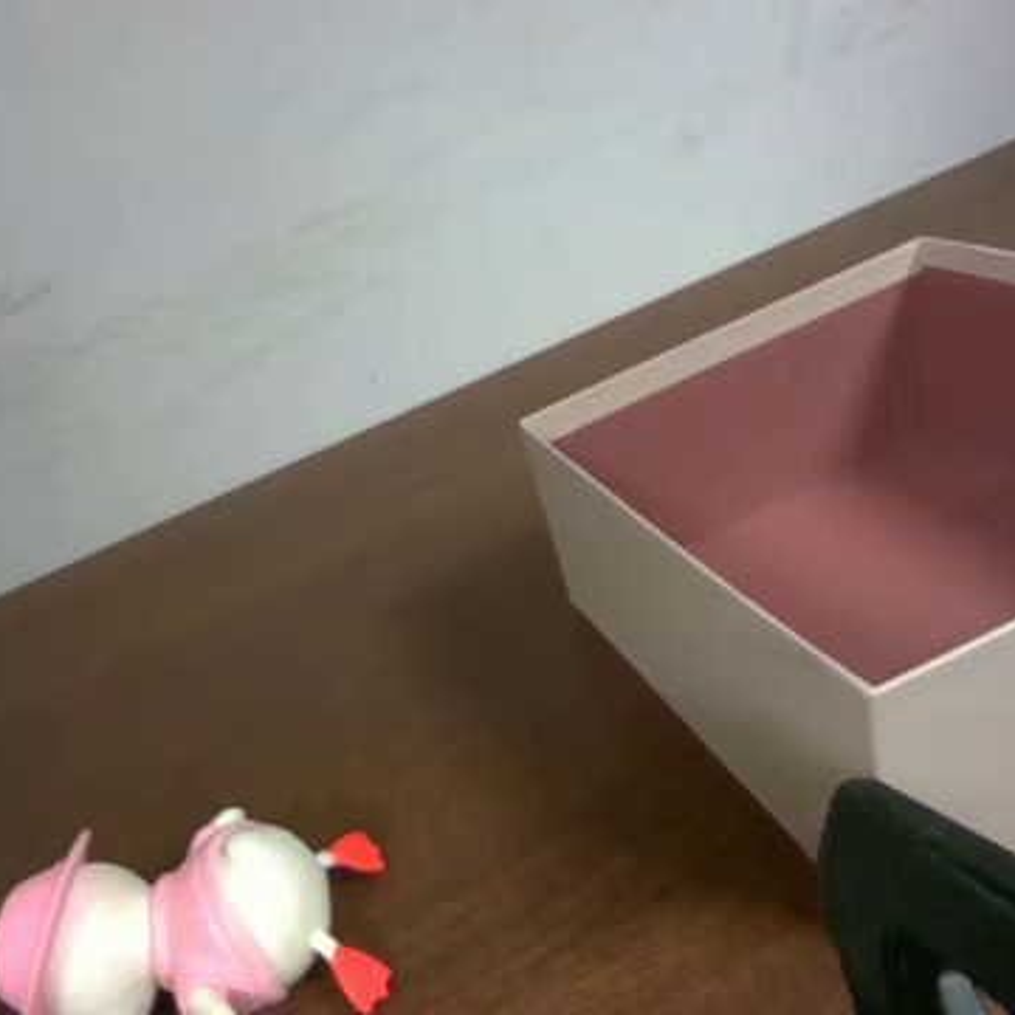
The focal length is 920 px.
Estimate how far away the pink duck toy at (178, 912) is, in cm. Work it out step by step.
Actual size ≈ 10.1 cm
Opposite edges: (1, 912), (328, 912)
Apparent size = 328 - 1 = 327 px
Distance from the camera = focal length * actual size / apparent size = 920 * 10.1 / 327 = 28.4 cm
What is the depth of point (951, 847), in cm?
7.6
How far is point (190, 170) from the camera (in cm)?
55.0
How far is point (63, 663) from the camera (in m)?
0.513
